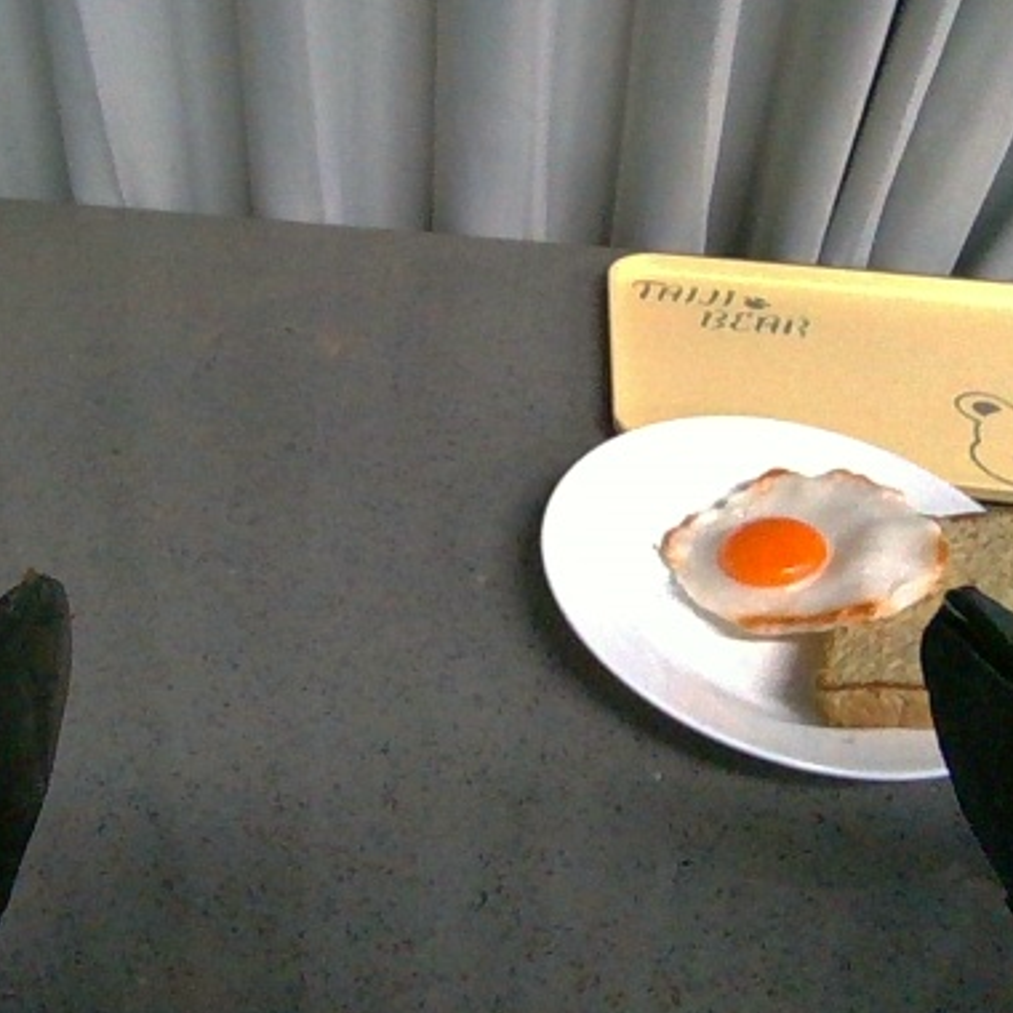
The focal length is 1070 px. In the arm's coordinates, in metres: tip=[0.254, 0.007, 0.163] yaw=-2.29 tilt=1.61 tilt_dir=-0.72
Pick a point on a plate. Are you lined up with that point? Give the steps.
Plate: at (638, 590)
Where the gripper would land, going straight down: below the picture
Error right in the picture ≈ 0.100 m
Error up in the picture ≈ 0.270 m
Picture right, in the arm's axes = (cos(yaw), sin(yaw)) = (cos(-2.29), sin(-2.29)) = (-0.659, -0.752)
Picture up, in the arm's axes = (-sin(yaw), cos(yaw)) = (0.752, -0.659)
Move = error right × picture right + error up × picture up = 0.100 × (-0.659, -0.752) + 0.270 × (0.752, -0.659) = (0.137, -0.253) m
Goal = tip + move = (0.254, 0.007) + (0.137, -0.253) = (0.391, -0.246) m
Length of the move = √(0.137² + (-0.253)²) = 0.288 m
Lined up (within 0.02 m)? 0.288 ≥ 0.02, so no
